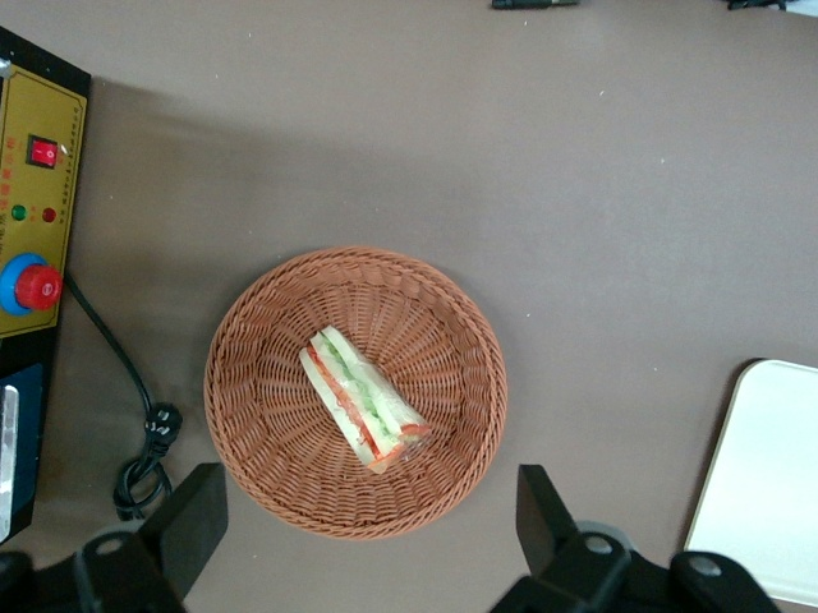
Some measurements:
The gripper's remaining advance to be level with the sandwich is 0.262m.
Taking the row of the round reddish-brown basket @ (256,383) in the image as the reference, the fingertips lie below it.
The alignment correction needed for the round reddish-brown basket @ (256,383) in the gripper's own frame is 0.150m to the left and 0.080m down.
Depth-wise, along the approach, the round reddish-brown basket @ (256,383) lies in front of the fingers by 0.349m.
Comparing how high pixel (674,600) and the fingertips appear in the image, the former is lower.
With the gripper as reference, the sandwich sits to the left.
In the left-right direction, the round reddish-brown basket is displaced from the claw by 0.150m to the left.
